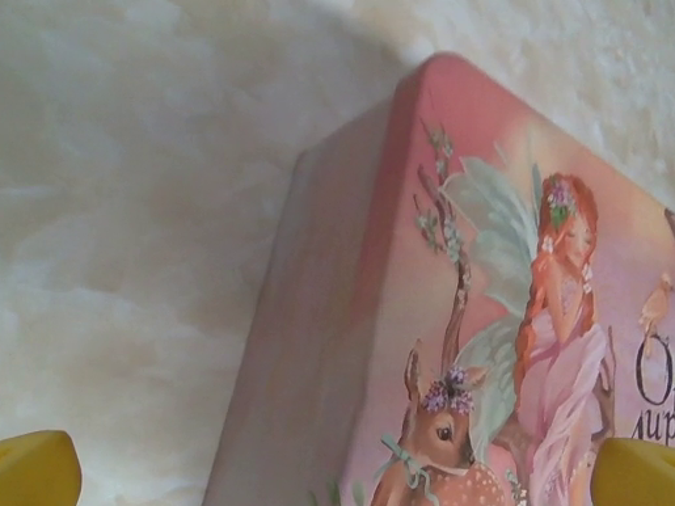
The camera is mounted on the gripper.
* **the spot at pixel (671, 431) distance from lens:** 19.6 centimeters
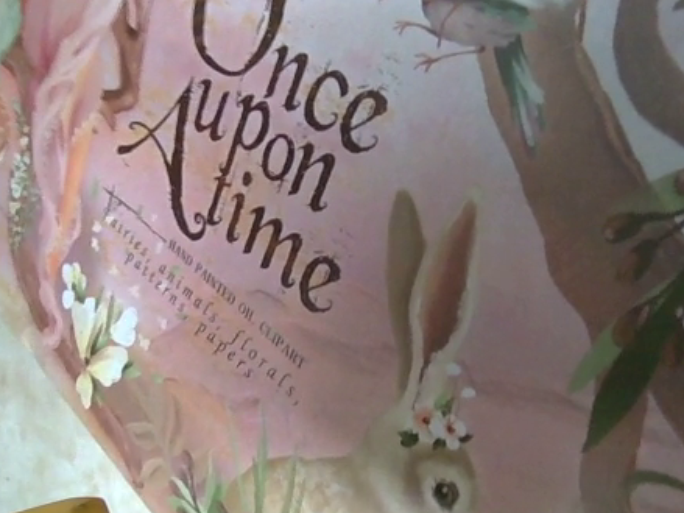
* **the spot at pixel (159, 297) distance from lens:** 13.7 centimeters
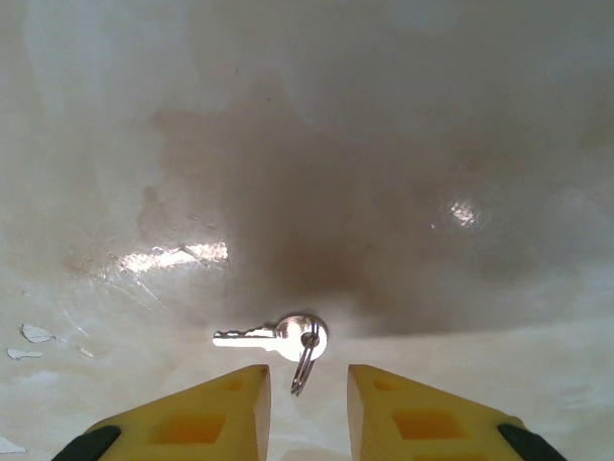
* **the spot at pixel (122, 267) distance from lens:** 9.9 centimeters
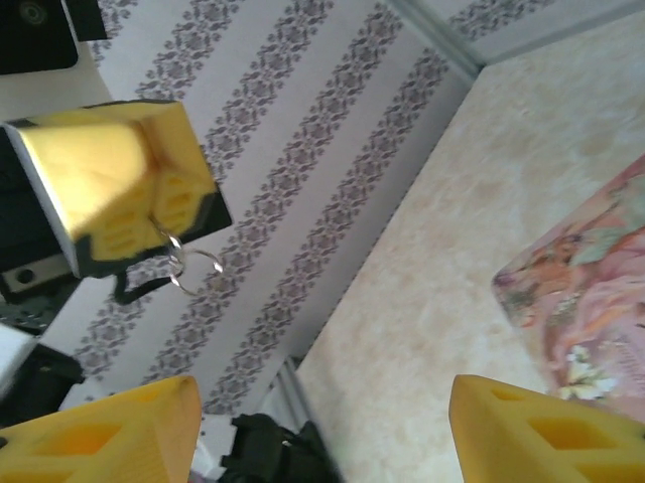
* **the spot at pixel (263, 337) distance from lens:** 82.6 centimeters
